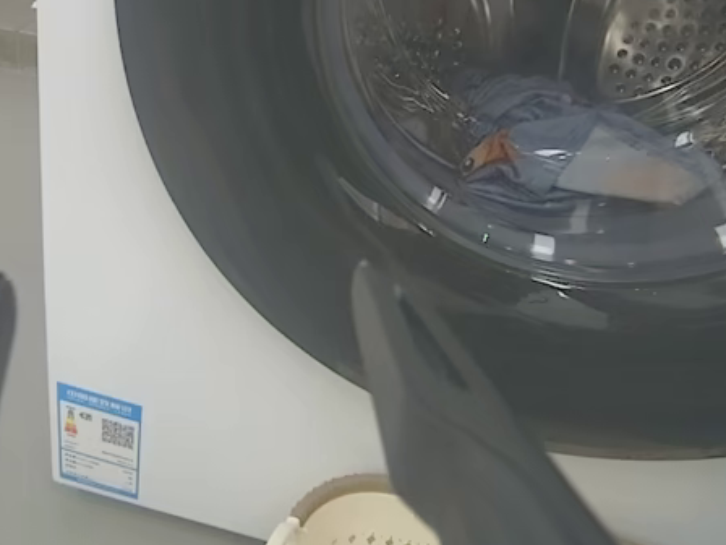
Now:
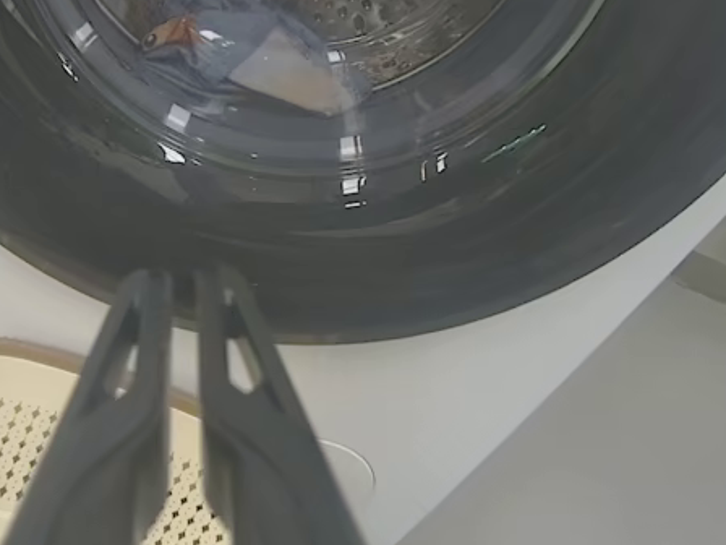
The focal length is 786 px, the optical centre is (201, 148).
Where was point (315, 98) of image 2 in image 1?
[658, 188]
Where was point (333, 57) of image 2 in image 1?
[673, 144]
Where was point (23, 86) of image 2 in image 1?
[360, 238]
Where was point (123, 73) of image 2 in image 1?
[450, 205]
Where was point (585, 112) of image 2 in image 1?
out of view
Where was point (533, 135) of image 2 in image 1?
out of view
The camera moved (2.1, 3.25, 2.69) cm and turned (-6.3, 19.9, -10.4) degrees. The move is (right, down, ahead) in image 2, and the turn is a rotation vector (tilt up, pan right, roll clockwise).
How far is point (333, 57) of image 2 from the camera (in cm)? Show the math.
Match in image 1: (673, 144)
Lens distortion: small
Corrected for the turn = (673, 144) rotated by (6.3, -19.9, 10.4) degrees = (358, 115)
Shift in y = 115 - 57 = 58 px
Pixels from centre = 115 - 148 = -33 px
Depth = (focal length * move down - pixels from centre * move ahead) / shift = (786 * 3.25 - (-33) * 2.69) / 58 = (2554.5 - (-88.77)) / 58 = 2643.27 / 58 = 45.6 cm
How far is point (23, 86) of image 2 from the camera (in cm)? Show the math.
Match in image 1: (360, 238)
Lens distortion: small
Corrected for the turn = (360, 238) rotated by (6.3, -19.9, 10.4) degrees = (74, 153)
Shift in y = 153 - 86 = 67 px
Pixels from centre = 153 - 148 = 5 px
Depth = (focal length * move down - pixels from centre * move ahead) / shift = (786 * 3.25 - 5 * 2.69) / 67 = (2554.5 - 13.45) / 67 = 2541.05 / 67 = 37.9 cm
